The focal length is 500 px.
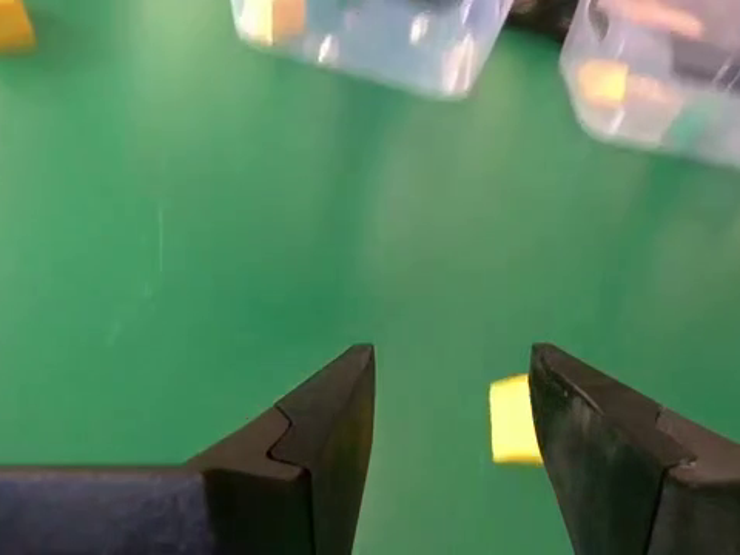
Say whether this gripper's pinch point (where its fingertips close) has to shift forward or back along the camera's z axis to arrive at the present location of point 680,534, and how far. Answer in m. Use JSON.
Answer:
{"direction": "back", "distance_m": 0.054}

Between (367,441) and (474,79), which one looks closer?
(367,441)

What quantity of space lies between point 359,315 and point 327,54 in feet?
0.682

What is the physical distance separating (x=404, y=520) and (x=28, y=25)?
34.1 cm

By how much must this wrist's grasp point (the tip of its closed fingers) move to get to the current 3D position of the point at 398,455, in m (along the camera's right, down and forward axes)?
(-0.008, 0.050, 0.088)

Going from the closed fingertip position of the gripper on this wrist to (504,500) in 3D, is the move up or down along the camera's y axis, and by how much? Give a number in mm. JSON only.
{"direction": "down", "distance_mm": 68}

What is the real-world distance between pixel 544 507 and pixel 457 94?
0.277 meters

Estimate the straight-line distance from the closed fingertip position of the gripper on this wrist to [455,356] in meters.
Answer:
0.123

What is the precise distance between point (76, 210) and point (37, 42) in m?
0.147

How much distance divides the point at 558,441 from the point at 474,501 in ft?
0.388

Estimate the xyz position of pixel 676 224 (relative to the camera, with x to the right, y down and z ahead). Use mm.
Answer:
(204, -36, 316)

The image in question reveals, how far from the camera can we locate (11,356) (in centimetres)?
19.9

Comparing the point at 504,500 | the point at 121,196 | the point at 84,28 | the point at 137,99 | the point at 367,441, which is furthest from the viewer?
the point at 84,28

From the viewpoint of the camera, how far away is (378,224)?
27.1 cm

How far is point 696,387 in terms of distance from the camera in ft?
0.780

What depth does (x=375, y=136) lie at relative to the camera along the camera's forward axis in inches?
12.47

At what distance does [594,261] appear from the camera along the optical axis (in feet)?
0.922

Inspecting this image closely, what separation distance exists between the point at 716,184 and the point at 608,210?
0.116 m

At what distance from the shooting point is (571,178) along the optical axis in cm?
32.5

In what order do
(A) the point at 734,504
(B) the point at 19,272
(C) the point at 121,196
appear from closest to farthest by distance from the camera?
1. (A) the point at 734,504
2. (B) the point at 19,272
3. (C) the point at 121,196

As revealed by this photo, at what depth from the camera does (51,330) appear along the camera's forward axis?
0.208 meters

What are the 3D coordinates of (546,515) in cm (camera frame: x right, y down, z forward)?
(7.0, 9.4, 19.0)

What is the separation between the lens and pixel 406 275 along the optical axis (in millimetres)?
253

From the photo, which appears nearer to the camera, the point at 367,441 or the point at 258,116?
the point at 367,441

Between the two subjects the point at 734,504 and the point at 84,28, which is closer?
the point at 734,504

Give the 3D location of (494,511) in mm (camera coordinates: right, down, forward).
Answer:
(48, 90, 188)

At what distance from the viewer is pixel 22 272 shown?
0.729 feet
